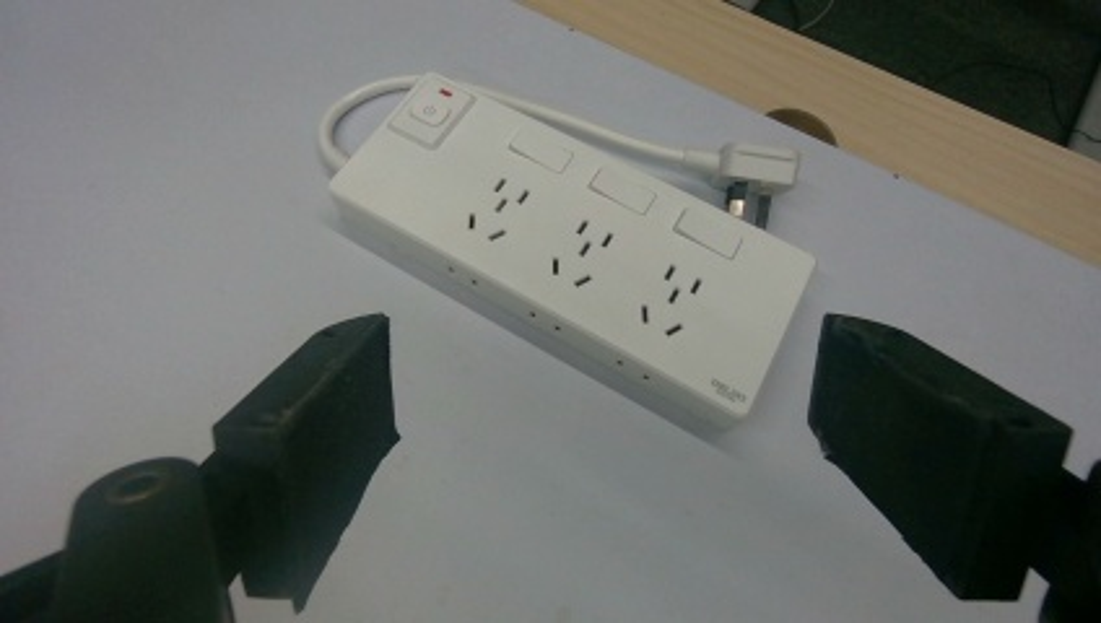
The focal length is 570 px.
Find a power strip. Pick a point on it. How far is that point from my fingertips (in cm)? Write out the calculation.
Where the fingertips would meet: at (594, 343), depth ≈ 11.2 cm
Power strip: at (572, 245), depth ≈ 25.2 cm
Forward = object depth − fingertip depth = 25.2 − 11.2 = 14.0 cm
Right of the fingertips ≈ 0.1 cm
Down from the fingertips ≈ -3.6 cm
Straight-line distance = √(forward² + right² + down²) = √(14.0² + 0.1² + (-3.6)²) = 14.5 cm
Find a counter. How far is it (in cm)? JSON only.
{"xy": [157, 167], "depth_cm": 29.3}
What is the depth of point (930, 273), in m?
0.28
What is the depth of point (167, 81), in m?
0.31
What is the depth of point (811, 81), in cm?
35.5
